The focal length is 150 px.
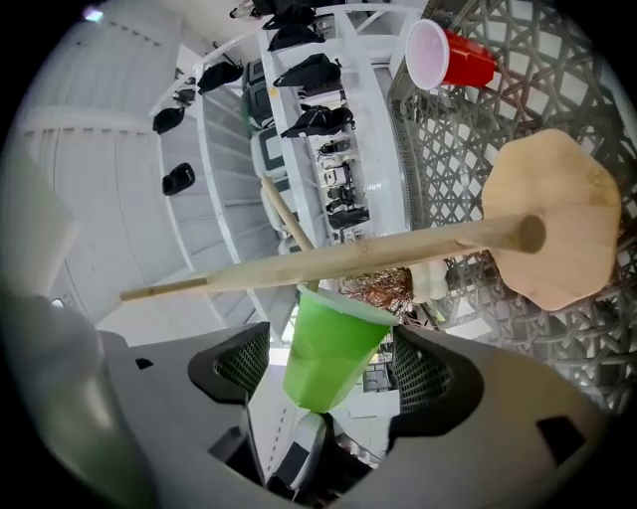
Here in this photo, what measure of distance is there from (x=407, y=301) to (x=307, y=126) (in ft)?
2.008

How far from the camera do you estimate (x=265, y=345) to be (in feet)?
0.250

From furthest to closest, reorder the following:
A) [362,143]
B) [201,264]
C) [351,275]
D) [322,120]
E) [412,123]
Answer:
[201,264] > [362,143] > [322,120] > [412,123] > [351,275]

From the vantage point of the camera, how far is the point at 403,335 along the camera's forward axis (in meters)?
0.066

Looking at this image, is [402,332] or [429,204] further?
[429,204]

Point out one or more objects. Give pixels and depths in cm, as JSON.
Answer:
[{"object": "green cup", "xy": [328, 348], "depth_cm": 7.2}]

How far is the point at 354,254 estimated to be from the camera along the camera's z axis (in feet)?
0.278

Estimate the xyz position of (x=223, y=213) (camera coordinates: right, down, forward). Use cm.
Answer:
(-50.9, -20.0, 65.1)

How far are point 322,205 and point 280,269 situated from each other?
1141 millimetres

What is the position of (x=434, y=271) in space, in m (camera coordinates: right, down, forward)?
(0.213, 0.037, 0.258)

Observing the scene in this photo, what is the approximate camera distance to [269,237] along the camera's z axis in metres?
1.143

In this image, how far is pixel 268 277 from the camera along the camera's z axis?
0.314 feet

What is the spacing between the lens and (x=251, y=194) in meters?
0.951

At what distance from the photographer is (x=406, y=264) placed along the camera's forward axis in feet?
0.271

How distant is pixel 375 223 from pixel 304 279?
38.51 inches

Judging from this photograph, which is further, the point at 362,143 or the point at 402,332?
the point at 362,143

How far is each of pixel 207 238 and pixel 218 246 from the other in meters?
0.121

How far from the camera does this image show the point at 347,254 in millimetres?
85
